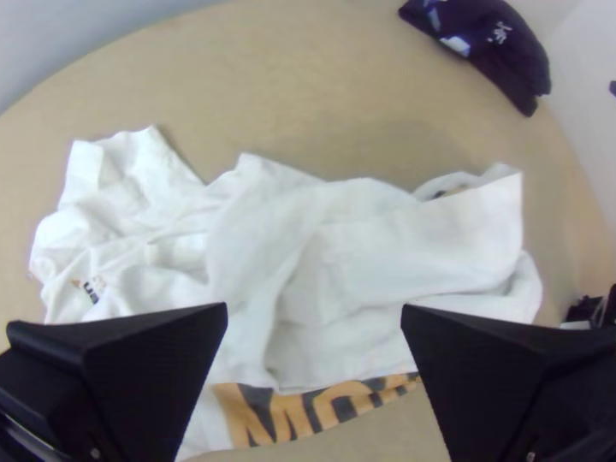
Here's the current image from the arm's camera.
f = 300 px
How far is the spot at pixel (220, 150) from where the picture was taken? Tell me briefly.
Somewhere near 10.8 in.
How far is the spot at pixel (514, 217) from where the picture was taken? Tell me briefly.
Somewhere near 8.3 in.
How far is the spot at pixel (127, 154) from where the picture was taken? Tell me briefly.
Somewhere near 9.6 in.
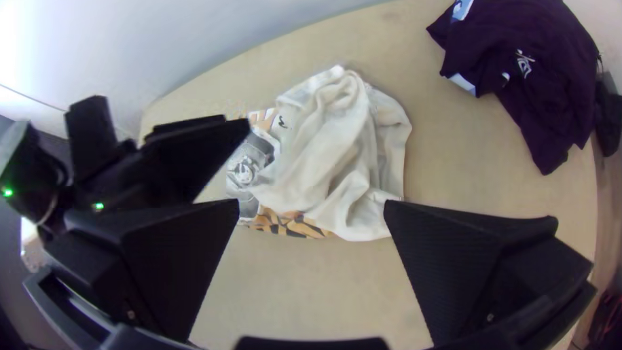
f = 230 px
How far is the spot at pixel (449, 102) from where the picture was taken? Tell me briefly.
Somewhere near 10.9 in.
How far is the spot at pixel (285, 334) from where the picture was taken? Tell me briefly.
Somewhere near 13.8 in.
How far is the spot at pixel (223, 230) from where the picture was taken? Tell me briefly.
Somewhere near 3.6 in.
